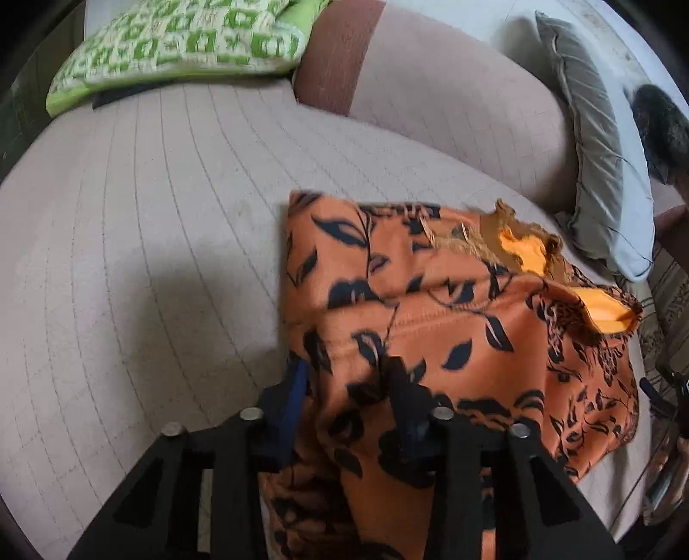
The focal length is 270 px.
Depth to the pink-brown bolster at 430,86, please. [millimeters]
287 mm
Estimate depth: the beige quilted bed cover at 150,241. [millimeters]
151 mm
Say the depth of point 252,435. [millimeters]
71 mm
